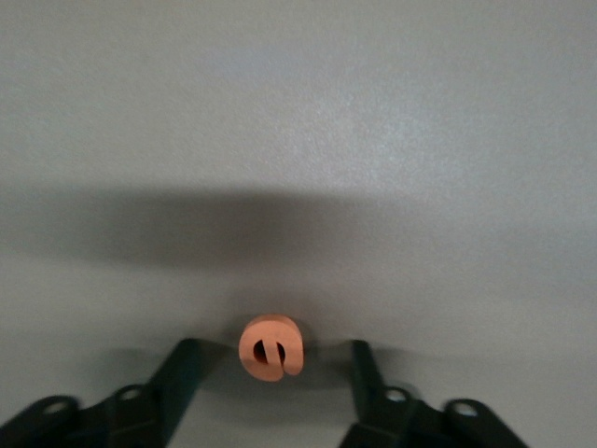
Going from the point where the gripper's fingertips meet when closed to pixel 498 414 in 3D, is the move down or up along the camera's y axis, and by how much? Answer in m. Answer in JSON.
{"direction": "down", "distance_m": 0.022}

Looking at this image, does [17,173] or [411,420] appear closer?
[411,420]

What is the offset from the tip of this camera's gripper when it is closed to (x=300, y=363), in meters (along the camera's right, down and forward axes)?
(0.011, -0.005, -0.020)

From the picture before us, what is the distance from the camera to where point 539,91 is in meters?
0.141

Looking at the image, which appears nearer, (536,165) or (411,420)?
(411,420)

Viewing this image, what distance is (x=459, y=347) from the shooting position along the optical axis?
0.151 meters

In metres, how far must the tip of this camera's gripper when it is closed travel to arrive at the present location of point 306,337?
0.023

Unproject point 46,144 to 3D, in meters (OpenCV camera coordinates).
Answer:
(-0.101, -0.032, 0.142)

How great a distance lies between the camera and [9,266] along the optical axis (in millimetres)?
147

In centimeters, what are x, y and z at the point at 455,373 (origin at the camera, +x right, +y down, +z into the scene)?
(6.6, 6.3, 15.3)

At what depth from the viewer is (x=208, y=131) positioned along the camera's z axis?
14.2 cm

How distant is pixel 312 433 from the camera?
15.5 cm

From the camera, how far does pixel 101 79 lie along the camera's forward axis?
0.457ft

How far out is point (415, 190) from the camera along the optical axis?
14.5 centimetres

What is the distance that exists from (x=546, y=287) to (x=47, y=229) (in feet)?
0.679

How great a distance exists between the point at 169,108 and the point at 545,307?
0.570ft

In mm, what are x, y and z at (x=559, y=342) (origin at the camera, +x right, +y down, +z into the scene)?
(110, 49, 152)

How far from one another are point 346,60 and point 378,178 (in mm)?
47

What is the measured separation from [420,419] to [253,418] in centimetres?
7.8

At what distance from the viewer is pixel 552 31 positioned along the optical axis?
0.139 meters

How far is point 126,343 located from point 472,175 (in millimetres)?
158

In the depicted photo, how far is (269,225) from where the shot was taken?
0.478ft

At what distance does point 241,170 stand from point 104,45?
71mm

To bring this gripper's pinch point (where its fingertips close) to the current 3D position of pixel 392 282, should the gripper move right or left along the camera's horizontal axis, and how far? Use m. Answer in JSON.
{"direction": "right", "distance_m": 0.048}

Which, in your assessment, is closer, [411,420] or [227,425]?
[411,420]
